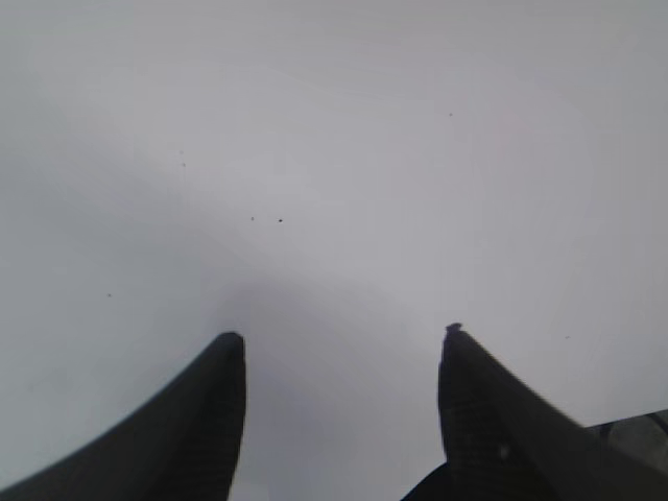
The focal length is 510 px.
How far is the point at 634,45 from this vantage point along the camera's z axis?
0.846ft

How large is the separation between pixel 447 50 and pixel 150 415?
209 millimetres

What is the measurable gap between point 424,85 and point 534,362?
14.6cm

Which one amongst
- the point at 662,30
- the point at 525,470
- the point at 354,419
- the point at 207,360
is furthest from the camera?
the point at 662,30

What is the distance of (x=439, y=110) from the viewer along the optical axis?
238mm

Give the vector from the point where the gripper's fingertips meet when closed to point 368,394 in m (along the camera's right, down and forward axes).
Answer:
(0.014, 0.043, 0.118)

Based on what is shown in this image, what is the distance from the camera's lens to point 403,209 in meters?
0.237

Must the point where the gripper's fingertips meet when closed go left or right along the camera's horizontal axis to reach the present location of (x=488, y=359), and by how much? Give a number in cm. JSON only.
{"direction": "right", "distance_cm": 2.9}

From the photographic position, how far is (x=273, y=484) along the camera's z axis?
0.761 feet

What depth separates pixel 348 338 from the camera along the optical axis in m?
0.235

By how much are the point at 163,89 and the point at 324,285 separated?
0.107 meters

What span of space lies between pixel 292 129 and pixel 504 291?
0.128 metres

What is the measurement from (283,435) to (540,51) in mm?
216

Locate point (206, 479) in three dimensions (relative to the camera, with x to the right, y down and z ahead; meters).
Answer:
(-0.022, 0.042, 0.089)

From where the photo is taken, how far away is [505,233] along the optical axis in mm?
249

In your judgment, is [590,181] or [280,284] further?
[590,181]

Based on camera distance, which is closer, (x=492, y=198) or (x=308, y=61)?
(x=308, y=61)

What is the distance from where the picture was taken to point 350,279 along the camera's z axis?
23.4 cm

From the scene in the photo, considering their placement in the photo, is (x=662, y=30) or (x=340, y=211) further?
(x=662, y=30)

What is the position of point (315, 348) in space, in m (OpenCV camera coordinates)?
(-0.008, 0.052, 0.232)

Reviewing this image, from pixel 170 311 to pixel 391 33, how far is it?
0.156 meters

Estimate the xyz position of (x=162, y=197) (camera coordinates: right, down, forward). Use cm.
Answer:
(-7.1, -1.5, 21.5)

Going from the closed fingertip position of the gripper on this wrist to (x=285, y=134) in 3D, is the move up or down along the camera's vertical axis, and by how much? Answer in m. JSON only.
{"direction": "up", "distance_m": 0.075}

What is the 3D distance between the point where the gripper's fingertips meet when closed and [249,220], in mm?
116

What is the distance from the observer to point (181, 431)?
7.8cm

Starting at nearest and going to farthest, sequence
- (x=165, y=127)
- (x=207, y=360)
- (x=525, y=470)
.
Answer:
1. (x=525, y=470)
2. (x=207, y=360)
3. (x=165, y=127)

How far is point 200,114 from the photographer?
216 millimetres
